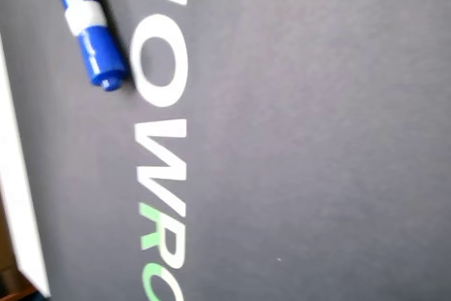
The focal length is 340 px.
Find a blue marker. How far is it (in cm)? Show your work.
Location: (92, 27)
Edges: (70, 28), (104, 14)
Size in the image = √((104 - 70)² + (28 - 14)²) = 37 px
Physical size ≈ 1.7 cm
Distance = focal length × physical size / size in the image = 340 × 1.7 / 37 = 15.6 cm
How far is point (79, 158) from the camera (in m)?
0.231
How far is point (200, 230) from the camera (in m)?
0.167
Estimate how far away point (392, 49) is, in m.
0.090
